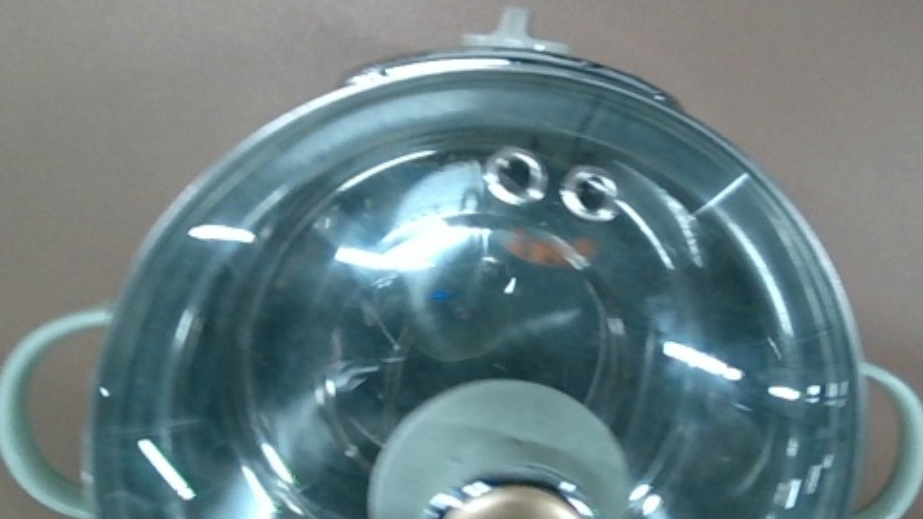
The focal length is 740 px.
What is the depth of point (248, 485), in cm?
24.7
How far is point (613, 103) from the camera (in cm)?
21.1
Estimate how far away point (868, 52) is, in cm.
35.2
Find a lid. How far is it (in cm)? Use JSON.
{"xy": [492, 226], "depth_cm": 25.1}
